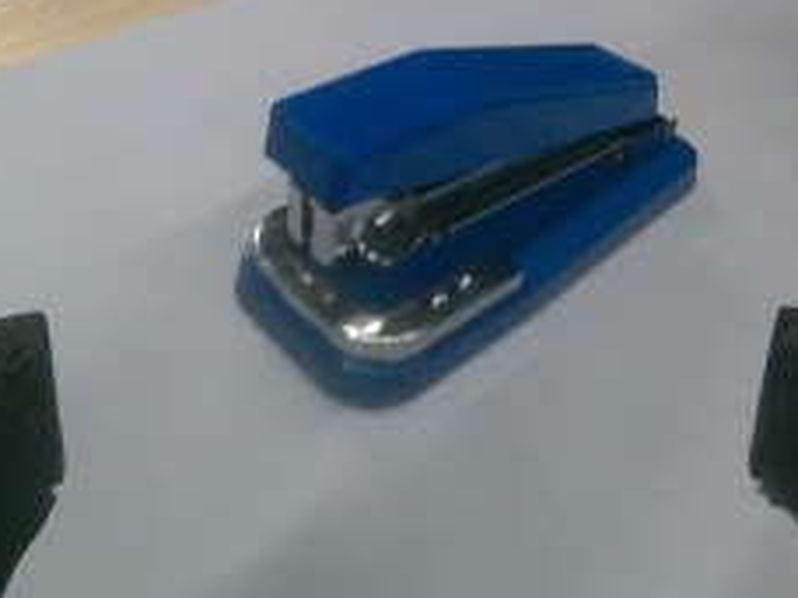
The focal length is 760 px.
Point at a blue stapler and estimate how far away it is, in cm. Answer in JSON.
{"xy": [481, 162], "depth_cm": 16.5}
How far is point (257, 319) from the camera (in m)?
0.182
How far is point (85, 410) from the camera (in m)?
0.166
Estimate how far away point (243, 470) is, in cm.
15.6
